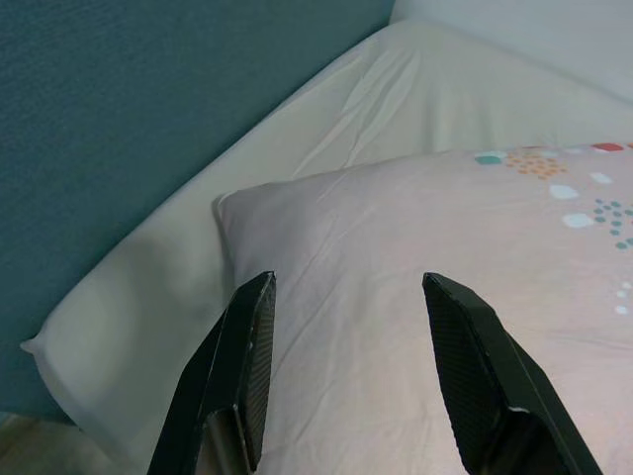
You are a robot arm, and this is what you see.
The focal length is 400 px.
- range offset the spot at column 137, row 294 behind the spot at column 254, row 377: 336 mm
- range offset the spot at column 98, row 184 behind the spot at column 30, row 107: 95 mm
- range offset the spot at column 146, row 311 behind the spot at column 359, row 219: 77 mm
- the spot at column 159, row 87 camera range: 373 mm
